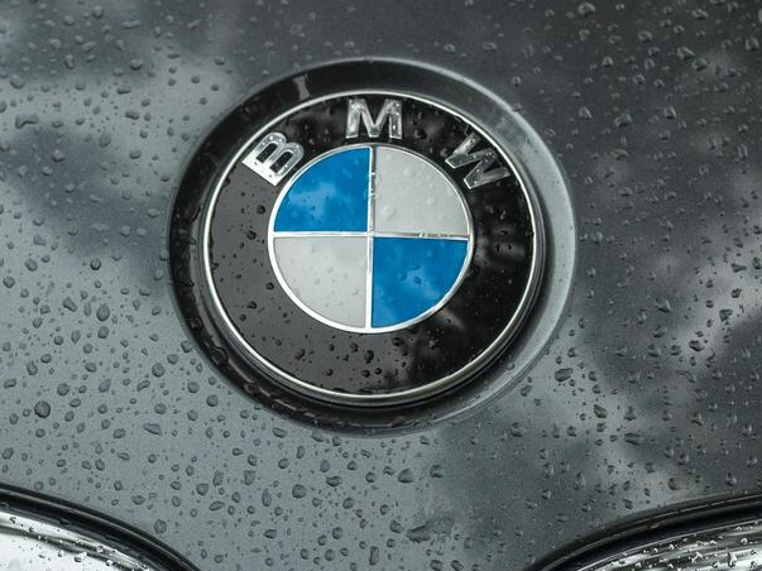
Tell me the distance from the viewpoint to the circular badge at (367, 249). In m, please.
Roughly 0.518 meters.

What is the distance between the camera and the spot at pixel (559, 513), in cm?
Around 51.0 centimeters.

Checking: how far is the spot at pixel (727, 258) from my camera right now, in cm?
Around 52.1 centimeters.

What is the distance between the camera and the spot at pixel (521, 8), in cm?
That's 53.3 centimeters.

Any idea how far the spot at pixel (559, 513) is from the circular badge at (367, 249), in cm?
Somewhere around 7.8 centimeters.

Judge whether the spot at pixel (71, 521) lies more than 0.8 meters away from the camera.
no

